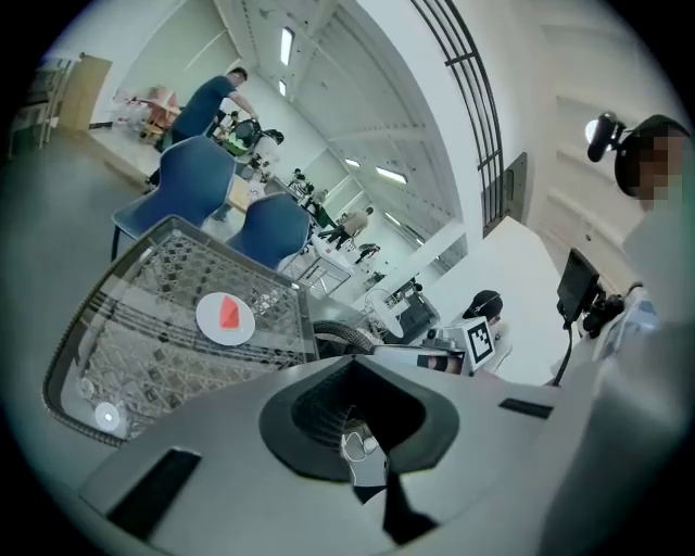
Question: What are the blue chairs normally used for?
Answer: They are normally used for sitting on.

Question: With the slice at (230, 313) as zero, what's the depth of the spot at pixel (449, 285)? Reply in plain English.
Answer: The spot at pixel (449, 285) sits 2.69 m further back.

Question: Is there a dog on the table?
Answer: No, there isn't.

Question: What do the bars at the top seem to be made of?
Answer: They seem to be made of dark metal.

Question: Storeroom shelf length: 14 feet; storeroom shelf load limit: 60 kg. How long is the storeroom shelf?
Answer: 14 feet

